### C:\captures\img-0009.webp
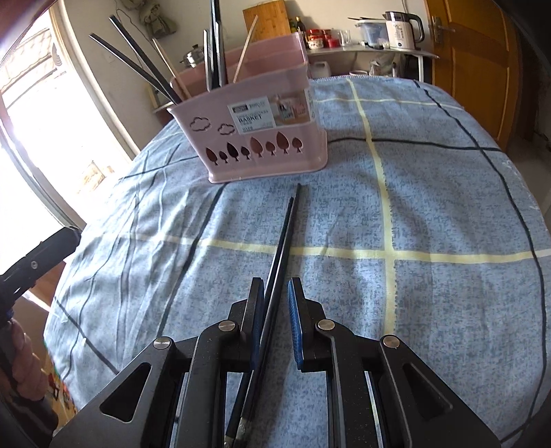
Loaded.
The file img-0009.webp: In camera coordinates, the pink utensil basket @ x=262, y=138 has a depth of 19.6 centimeters.
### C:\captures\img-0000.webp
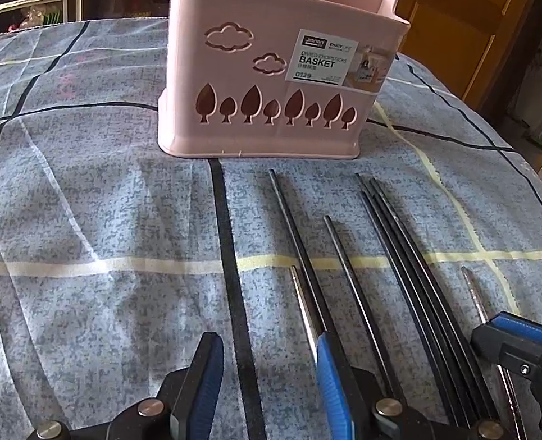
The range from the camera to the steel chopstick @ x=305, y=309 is 14.9 centimeters.
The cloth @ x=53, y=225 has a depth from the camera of 15.1 centimeters.
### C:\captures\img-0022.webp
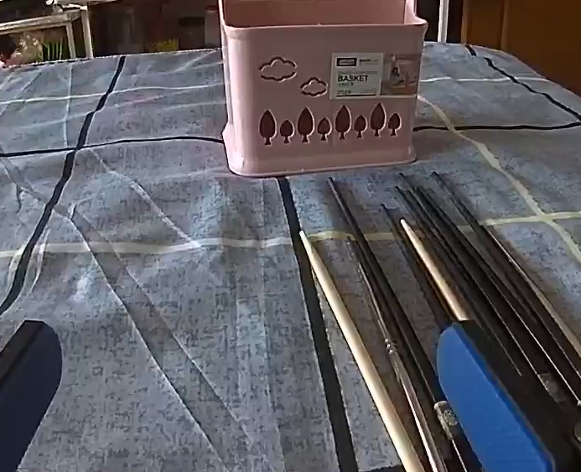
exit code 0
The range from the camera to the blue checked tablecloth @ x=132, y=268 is 28.0 centimeters.
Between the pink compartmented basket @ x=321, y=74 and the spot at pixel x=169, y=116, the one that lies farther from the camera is the spot at pixel x=169, y=116.
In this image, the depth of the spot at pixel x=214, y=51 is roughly 66.7 centimeters.
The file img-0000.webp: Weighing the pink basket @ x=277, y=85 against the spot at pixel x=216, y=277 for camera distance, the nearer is the spot at pixel x=216, y=277.
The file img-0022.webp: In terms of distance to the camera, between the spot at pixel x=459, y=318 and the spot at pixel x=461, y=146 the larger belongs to the spot at pixel x=461, y=146.
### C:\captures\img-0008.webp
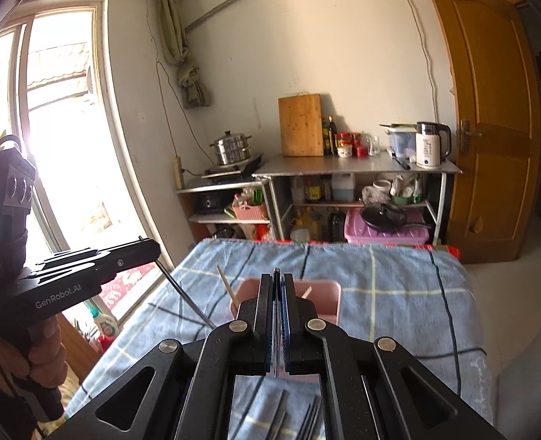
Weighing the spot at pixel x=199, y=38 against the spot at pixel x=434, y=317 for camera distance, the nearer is the spot at pixel x=434, y=317.
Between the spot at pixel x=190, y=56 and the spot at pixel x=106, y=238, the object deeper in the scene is the spot at pixel x=106, y=238.
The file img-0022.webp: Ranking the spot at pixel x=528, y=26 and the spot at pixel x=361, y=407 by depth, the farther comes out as the spot at pixel x=528, y=26.
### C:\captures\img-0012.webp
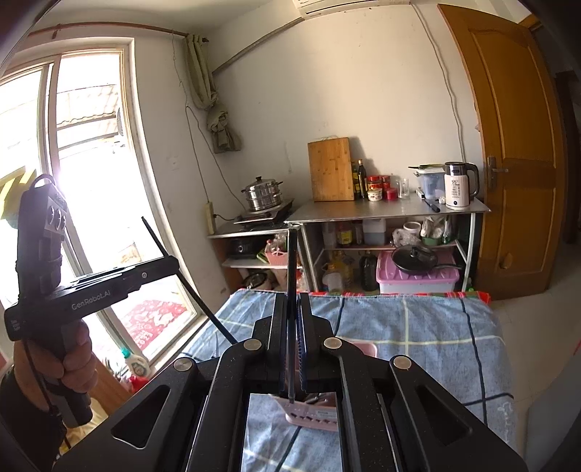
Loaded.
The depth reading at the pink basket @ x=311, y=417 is 27.2 centimeters.
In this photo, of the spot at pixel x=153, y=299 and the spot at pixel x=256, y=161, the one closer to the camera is the spot at pixel x=256, y=161.
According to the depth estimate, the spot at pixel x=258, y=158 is 173.0 centimeters from the camera.
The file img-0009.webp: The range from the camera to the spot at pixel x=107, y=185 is 264.2 centimeters.
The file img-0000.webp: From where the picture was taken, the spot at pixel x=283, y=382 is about 12.4 centimeters away.
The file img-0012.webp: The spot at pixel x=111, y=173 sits 225.4 centimeters from the camera.
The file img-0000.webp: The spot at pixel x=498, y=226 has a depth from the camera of 23.1 centimeters.
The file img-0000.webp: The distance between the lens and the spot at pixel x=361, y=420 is 6.9 centimeters.
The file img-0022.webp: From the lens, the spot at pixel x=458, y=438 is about 19.0 centimeters away.
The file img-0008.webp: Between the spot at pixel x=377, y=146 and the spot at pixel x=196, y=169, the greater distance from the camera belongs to the spot at pixel x=196, y=169.
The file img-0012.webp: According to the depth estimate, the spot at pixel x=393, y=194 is 132.5 centimeters from the camera.
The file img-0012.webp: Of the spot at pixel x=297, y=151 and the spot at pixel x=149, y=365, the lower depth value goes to the spot at pixel x=149, y=365.
